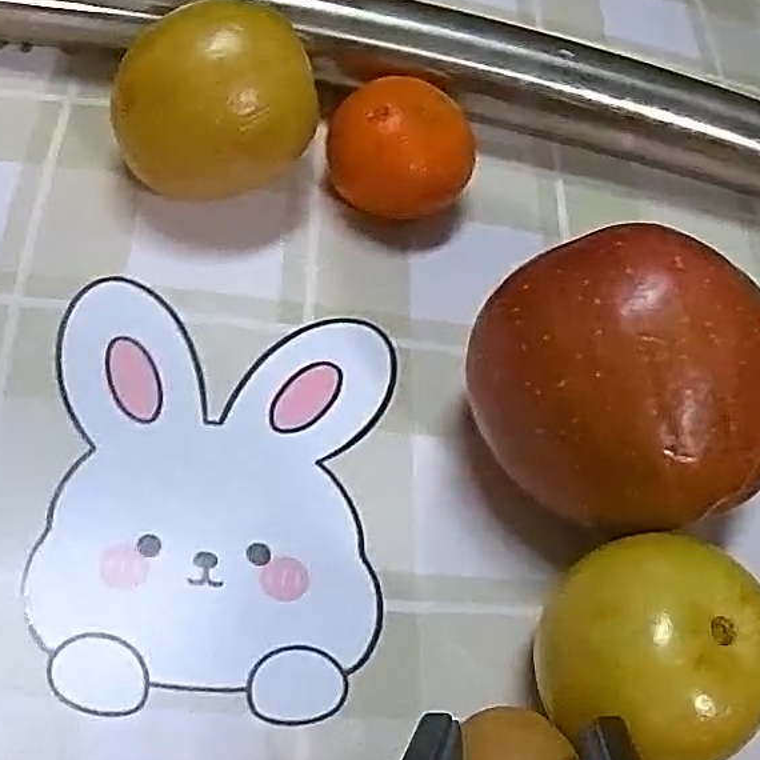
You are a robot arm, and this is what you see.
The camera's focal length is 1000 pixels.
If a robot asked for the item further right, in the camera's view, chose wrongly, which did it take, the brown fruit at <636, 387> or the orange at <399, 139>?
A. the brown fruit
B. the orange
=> B
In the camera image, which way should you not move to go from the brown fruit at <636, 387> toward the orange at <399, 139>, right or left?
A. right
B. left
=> A
